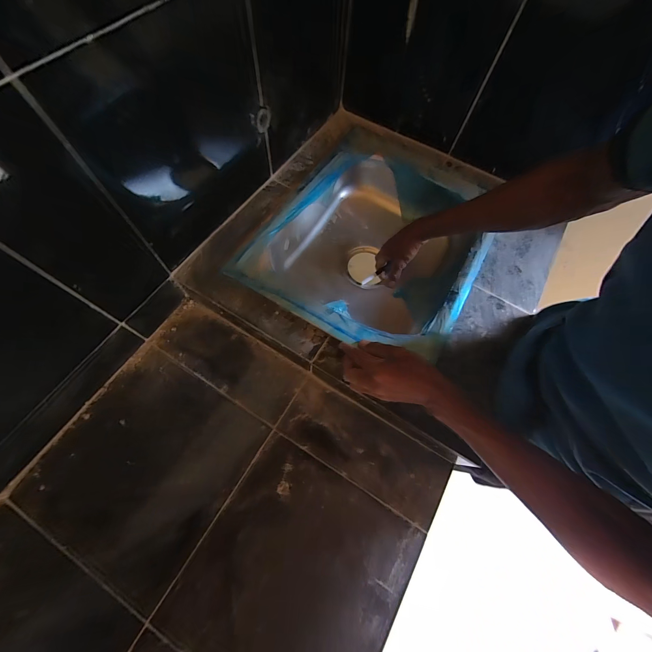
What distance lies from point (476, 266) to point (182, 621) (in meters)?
0.724

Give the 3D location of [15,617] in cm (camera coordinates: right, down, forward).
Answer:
(-43.1, 40.4, 39.9)

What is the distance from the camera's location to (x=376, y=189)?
27.98 inches

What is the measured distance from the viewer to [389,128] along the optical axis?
0.705 meters

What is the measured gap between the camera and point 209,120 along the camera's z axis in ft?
2.719

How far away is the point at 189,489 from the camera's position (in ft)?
1.544

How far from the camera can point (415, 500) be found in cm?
47.7

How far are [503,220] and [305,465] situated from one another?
20.35 inches

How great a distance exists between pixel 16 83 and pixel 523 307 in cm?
72.7

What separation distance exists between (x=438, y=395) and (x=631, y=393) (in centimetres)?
18.9

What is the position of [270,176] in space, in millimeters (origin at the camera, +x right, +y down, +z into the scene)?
(-122, -326, 627)

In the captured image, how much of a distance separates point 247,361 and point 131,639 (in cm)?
41.0

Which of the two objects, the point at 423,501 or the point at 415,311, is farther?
the point at 415,311

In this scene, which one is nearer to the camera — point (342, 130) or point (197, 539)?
point (197, 539)

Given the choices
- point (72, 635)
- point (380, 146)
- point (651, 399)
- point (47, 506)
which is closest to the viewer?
point (651, 399)

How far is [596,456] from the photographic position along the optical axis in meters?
0.298

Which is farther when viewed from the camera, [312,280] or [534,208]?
[312,280]

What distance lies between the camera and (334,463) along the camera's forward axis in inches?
19.50

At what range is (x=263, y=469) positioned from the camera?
0.486 m

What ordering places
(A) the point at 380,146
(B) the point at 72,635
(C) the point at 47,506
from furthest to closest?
(A) the point at 380,146, (C) the point at 47,506, (B) the point at 72,635

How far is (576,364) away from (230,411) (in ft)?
1.637

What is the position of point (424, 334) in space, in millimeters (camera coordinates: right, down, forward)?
(168, 14, 492)

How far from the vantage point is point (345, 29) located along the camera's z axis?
0.579 m
